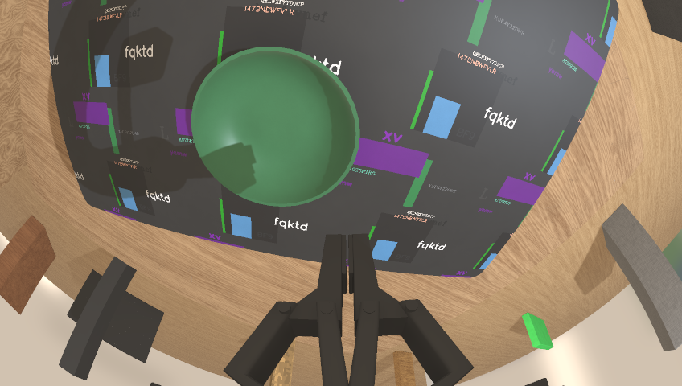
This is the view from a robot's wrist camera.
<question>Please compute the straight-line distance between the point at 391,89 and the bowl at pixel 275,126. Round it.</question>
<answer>About 10cm, straight-line.</answer>
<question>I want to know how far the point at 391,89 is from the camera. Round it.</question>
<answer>Estimated at 20cm.</answer>
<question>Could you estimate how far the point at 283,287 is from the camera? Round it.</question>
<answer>36cm, roughly.</answer>
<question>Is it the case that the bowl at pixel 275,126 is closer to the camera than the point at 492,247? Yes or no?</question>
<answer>yes</answer>
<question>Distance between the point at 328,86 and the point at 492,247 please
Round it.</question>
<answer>I get 29cm.</answer>
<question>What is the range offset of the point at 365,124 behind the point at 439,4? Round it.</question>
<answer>That's about 6cm.</answer>
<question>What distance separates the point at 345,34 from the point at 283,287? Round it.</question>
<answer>My estimate is 33cm.</answer>
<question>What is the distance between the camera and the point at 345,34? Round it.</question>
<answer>About 17cm.</answer>
